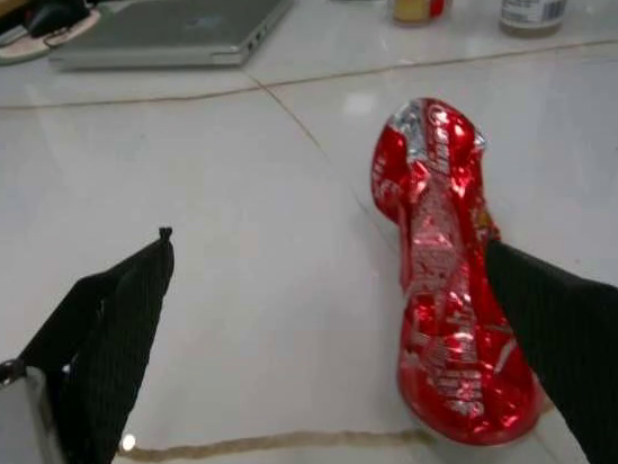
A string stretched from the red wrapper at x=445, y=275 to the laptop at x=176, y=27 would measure 0.465 m.
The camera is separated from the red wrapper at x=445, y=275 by 0.148 m.
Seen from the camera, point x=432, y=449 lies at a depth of 0.141 m.
